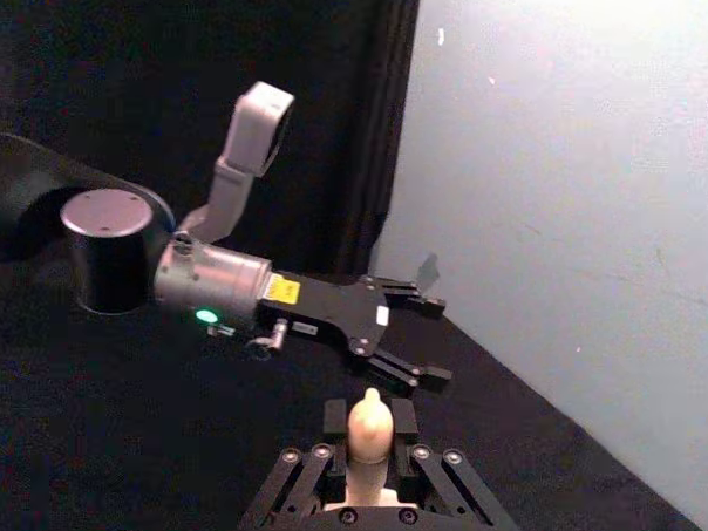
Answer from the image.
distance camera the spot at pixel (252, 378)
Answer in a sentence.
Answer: The spot at pixel (252, 378) is at a depth of 48.3 centimeters.
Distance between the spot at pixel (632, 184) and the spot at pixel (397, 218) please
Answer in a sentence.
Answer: The distance of the spot at pixel (632, 184) from the spot at pixel (397, 218) is about 50.1 centimeters.
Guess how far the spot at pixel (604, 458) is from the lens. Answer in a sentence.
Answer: The spot at pixel (604, 458) lies at roughly 45.3 centimeters from the camera.
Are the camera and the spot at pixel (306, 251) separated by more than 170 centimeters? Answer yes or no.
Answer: No.
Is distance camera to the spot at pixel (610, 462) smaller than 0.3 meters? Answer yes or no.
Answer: No.
